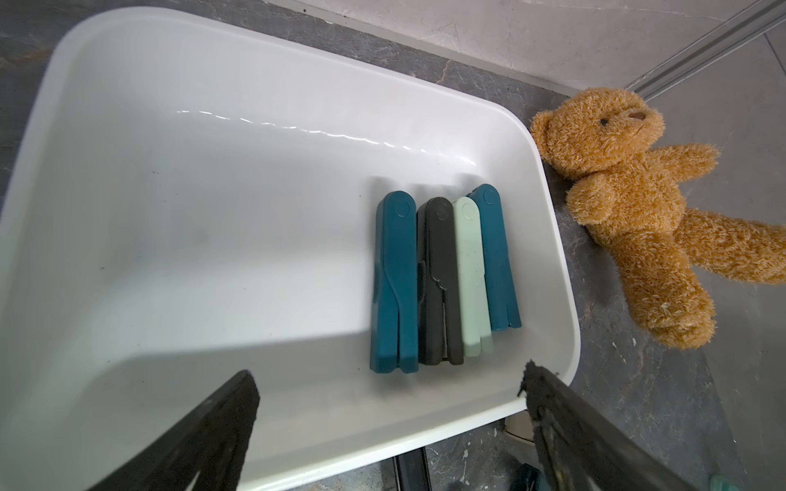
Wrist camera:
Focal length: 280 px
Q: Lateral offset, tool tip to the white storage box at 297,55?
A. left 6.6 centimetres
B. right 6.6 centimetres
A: A
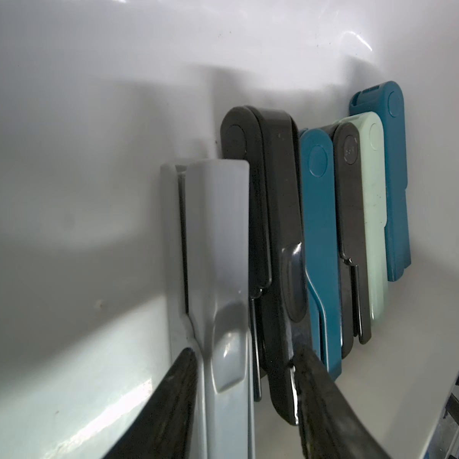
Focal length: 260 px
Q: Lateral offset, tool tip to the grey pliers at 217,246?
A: Left 1.0 centimetres
